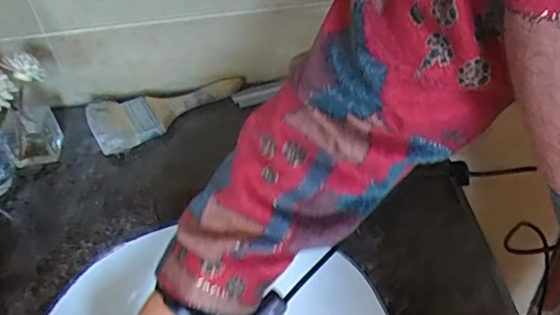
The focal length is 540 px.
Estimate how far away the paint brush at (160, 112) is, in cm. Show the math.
Edges: (85, 113), (243, 85)
Real size parallel to the image plane ≈ 19.4 cm
Size in the image = sqrt((243 - 85)^2 + (113 - 85)^2) = 160 px
Depth = focal length * real size / size in the image = 540 * 19.4 / 160 = 65.5 cm
